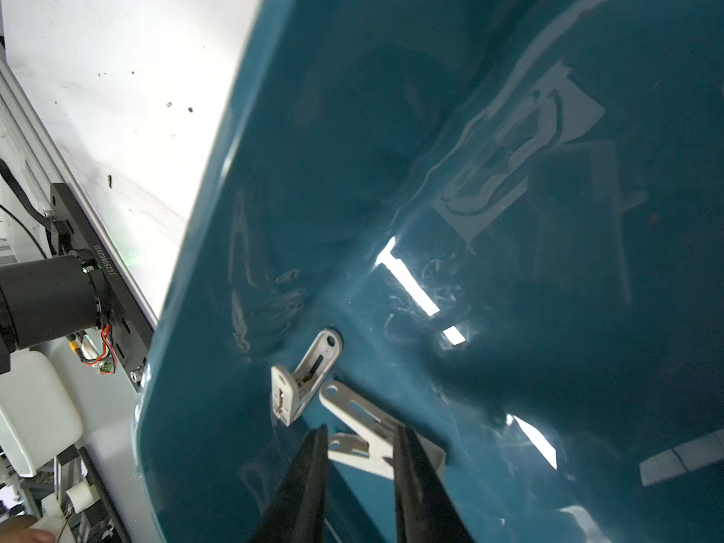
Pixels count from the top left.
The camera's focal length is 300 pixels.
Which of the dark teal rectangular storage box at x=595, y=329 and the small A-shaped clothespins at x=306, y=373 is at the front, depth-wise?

the dark teal rectangular storage box

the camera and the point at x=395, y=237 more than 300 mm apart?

nope

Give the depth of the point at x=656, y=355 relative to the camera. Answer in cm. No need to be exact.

~7 cm

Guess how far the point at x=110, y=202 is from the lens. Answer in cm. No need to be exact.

~23 cm

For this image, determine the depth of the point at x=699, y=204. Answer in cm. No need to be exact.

~6 cm

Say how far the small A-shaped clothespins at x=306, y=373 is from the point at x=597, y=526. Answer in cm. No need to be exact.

~11 cm

